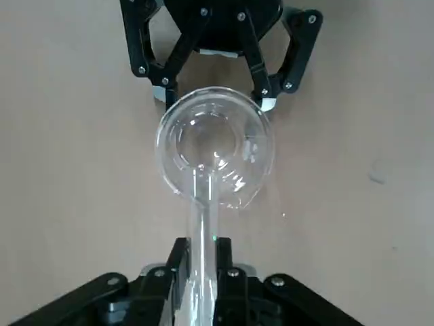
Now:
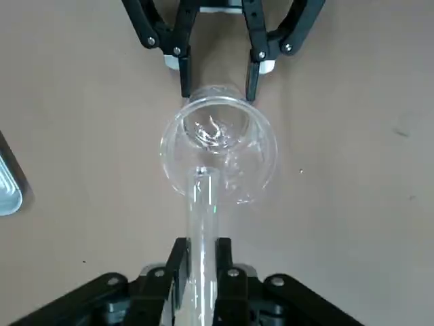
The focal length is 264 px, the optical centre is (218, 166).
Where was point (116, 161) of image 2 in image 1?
[92, 194]
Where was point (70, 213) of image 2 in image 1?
[27, 253]
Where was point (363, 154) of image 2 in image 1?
[343, 199]
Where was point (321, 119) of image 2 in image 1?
[301, 162]
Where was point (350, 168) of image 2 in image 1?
[331, 213]
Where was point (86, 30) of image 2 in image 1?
[84, 64]
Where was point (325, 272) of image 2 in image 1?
out of view
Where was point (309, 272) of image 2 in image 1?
out of view
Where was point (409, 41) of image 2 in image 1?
[372, 98]
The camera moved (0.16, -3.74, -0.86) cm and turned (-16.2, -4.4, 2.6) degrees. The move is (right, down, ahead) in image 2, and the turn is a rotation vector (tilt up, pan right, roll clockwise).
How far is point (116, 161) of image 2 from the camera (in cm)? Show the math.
Match in image 1: (92, 194)
Lens distortion: small
Without the rotation = (92, 194) rotated by (16.2, 4.4, -2.6) degrees = (115, 124)
Shift in y = 124 - 161 = -37 px
Pixels from centre = 124 - 166 = -42 px
Depth = (focal length · move down - pixels from centre · move ahead) / shift = (264 · (-3.74) - (-42) · (-0.86)) / (-37) = (-987.36 - 36.12) / (-37) = -1023.48 / (-37) = 27.7 cm
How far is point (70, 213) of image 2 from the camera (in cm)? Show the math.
Match in image 1: (27, 253)
Lens distortion: small
Without the rotation = (27, 253) rotated by (16.2, 4.4, -2.6) degrees = (67, 180)
Shift in y = 180 - 213 = -33 px
Pixels from centre = 180 - 166 = 14 px
Depth = (focal length · move down - pixels from centre · move ahead) / shift = (264 · (-3.74) - 14 · (-0.86)) / (-33) = (-987.36 - (-12.04)) / (-33) = -975.32 / (-33) = 29.6 cm
